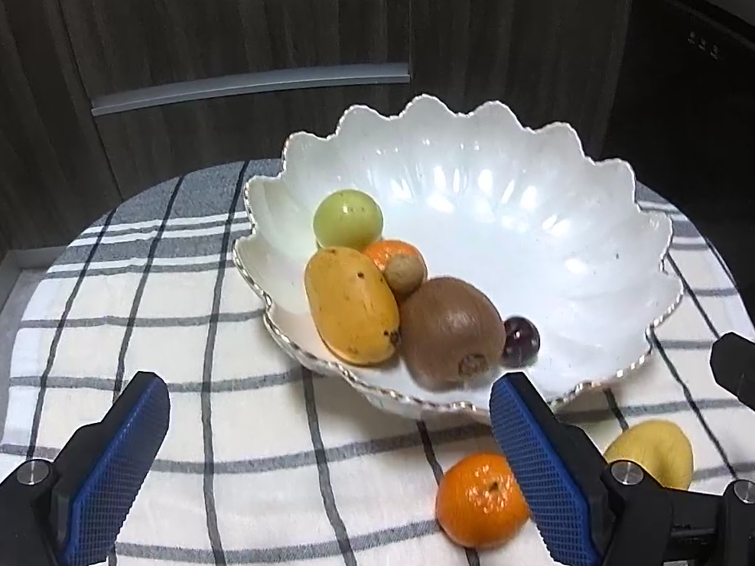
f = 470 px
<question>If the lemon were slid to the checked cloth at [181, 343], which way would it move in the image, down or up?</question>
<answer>Up.</answer>
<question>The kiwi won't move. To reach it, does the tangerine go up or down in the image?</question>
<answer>Up.</answer>
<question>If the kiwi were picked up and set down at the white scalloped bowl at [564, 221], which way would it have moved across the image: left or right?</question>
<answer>Right.</answer>
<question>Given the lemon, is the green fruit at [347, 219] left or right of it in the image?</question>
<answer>Left.</answer>
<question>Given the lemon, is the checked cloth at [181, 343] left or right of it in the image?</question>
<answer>Left.</answer>
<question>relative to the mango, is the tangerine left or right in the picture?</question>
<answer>Right.</answer>
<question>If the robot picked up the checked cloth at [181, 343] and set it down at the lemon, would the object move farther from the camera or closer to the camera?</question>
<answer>Closer.</answer>
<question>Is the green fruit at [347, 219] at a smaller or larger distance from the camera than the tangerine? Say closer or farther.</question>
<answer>Farther.</answer>
